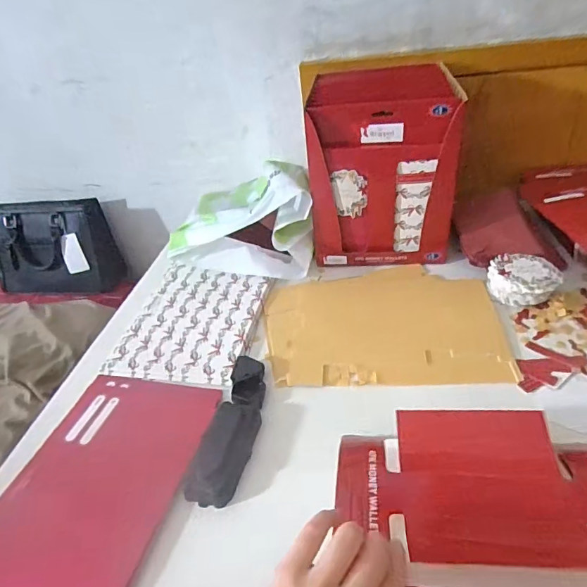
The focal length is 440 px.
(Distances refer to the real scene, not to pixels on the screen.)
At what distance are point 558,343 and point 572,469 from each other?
21.0 cm

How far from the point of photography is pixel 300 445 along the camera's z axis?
17.96 inches

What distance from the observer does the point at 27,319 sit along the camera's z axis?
0.871 m

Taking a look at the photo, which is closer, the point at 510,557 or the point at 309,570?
the point at 309,570

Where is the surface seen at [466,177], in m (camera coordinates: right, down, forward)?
(0.330, -0.221, 0.844)

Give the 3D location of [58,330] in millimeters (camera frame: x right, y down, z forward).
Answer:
(-446, 70, 838)

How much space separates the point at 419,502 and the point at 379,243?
1.375ft

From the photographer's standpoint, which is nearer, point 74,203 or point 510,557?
point 510,557

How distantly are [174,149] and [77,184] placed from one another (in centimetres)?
25.1

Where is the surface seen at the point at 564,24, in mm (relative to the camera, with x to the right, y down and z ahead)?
(439, -436, 716)

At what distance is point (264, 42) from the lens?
2.520ft

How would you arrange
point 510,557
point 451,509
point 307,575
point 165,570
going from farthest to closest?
point 165,570
point 451,509
point 510,557
point 307,575

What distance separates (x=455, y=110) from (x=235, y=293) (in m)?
0.388

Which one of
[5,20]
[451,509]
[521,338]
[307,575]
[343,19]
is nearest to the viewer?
[307,575]

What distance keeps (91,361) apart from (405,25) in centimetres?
72.0

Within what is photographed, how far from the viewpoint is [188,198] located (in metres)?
0.954

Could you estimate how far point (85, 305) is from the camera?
0.924 meters

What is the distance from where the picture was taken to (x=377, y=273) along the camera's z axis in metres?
0.682

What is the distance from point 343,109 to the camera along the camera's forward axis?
0.592 m

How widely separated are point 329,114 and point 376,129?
2.62 inches

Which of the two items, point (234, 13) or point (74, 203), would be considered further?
point (74, 203)

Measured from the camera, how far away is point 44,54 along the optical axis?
0.849 meters

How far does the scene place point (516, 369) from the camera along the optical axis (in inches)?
19.63
